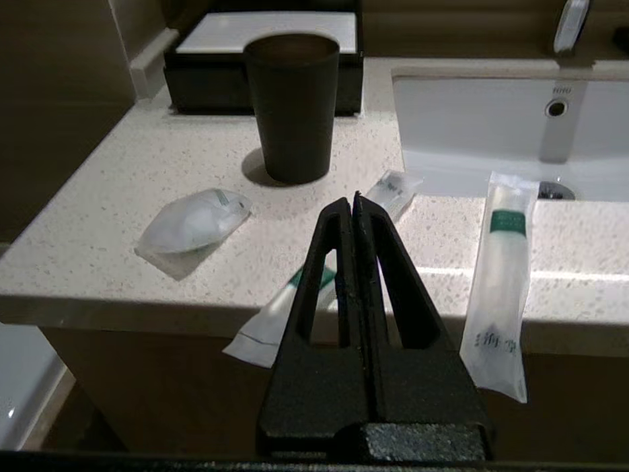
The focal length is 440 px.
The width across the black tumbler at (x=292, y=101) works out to 0.065 meters.
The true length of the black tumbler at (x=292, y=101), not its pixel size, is 0.125 meters.
